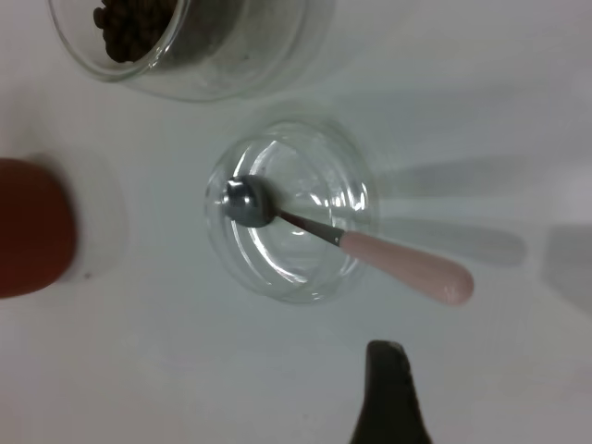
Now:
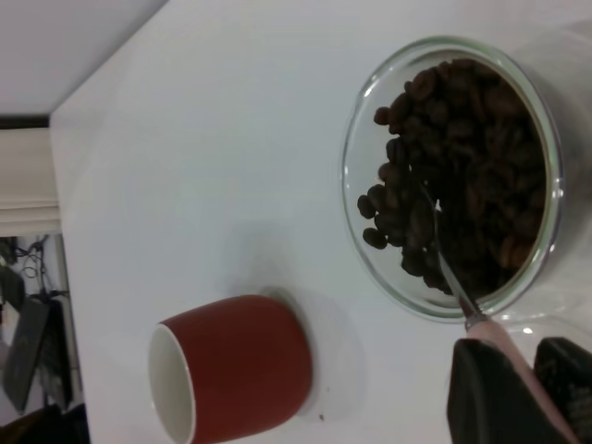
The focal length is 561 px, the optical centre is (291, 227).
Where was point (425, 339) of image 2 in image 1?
[173, 168]
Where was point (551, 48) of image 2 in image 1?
out of view
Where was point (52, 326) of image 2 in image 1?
out of view
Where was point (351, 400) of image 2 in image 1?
[113, 249]
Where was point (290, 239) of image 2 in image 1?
[50, 99]
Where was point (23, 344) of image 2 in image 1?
out of view
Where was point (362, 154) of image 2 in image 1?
out of view
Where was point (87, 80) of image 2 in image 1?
out of view
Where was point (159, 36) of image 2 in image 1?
out of view
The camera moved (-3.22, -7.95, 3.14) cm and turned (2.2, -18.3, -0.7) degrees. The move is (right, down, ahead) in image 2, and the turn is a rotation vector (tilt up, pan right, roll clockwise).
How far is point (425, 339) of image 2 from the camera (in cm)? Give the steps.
Same point in image 1: (173, 168)
Lens distortion: small
Without the rotation = (173, 168) rotated by (-2.2, 18.3, 0.7) degrees = (355, 190)
Disparity in y = 190 - 339 = -149 px
Pixels from centre = 190 - 227 = -37 px
Depth = (focal length * move down - pixels from centre * move ahead) / disparity = (561 * (-7.95) - (-37) * 3.14) / (-149) = (-4459.95 - (-116.18)) / (-149) = -4343.77 / (-149) = 29.2 cm
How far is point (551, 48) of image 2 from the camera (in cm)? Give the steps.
Same point in image 1: out of view, so can't triangulate
Depth by eye: about 22.0 cm
